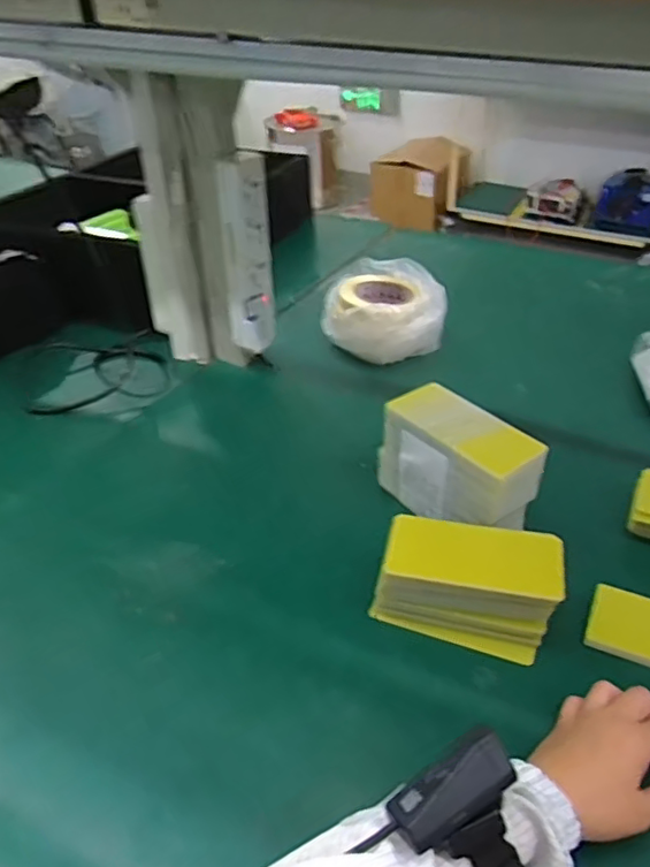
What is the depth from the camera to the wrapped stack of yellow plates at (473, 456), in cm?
64.4
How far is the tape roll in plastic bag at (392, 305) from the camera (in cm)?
93.7
